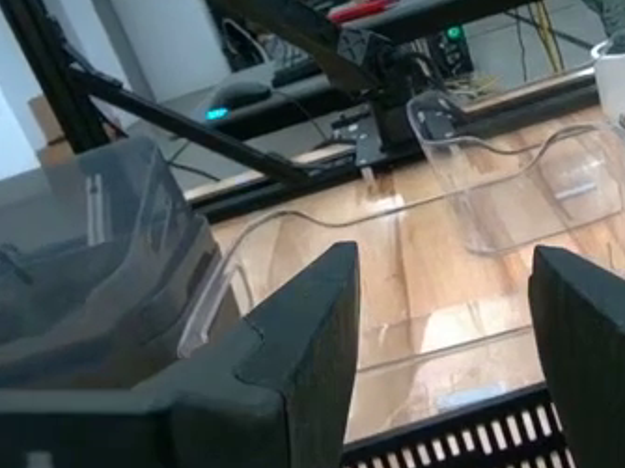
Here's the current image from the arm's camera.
### Give the distance from the end effector fingertips to the black basket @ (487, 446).
approximately 18.9 cm

